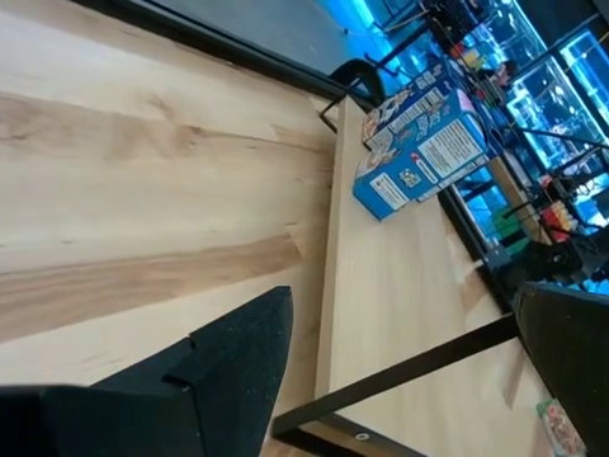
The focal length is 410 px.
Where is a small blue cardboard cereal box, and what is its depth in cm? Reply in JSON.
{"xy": [434, 154], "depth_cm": 35.9}
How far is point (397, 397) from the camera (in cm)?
28.1
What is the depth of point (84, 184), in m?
0.24
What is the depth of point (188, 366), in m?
0.07
